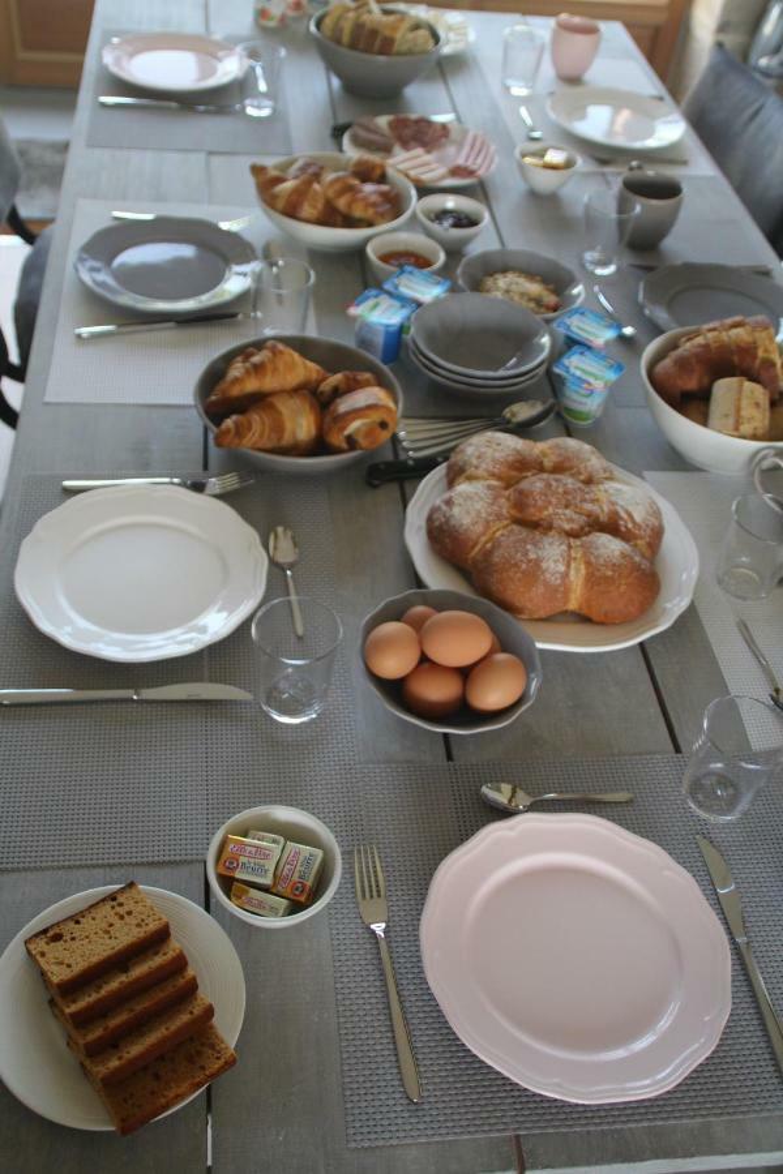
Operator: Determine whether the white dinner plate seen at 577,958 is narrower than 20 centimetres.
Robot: Nope
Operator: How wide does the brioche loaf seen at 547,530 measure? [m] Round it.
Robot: It's about 0.24 metres across.
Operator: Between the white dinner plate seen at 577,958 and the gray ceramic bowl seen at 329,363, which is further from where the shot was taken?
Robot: It would be the gray ceramic bowl.
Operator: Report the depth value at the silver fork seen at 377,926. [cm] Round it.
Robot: About 134 centimetres.
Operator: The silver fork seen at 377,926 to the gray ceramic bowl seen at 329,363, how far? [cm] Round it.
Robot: Close to 72 centimetres.
